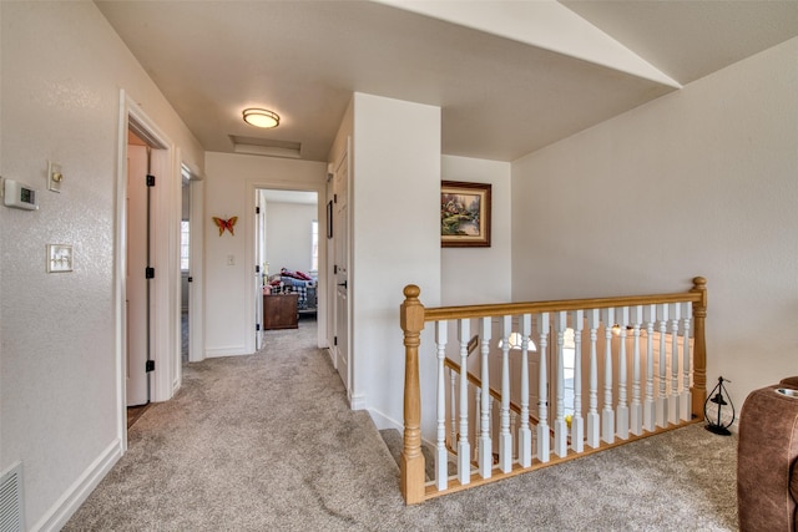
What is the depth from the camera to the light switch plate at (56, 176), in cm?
135.4
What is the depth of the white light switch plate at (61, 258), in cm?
138.9
